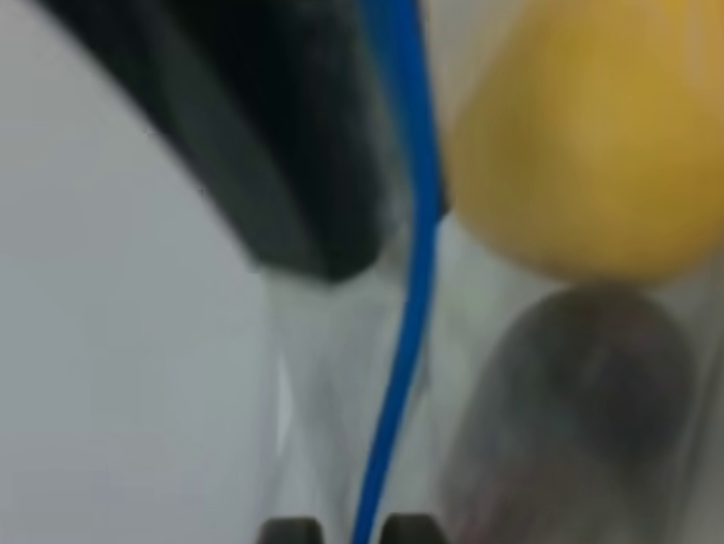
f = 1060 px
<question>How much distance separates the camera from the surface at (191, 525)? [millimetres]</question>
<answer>411mm.</answer>
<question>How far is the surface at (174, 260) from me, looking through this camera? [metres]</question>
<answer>Its depth is about 0.400m.</answer>
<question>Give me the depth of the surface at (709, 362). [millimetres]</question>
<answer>I'd say 248mm.</answer>
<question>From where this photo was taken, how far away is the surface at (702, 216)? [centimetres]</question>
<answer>I'd say 20.6cm.</answer>
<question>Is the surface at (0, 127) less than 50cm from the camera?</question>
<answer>yes</answer>
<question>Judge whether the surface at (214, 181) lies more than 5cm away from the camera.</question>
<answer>yes</answer>
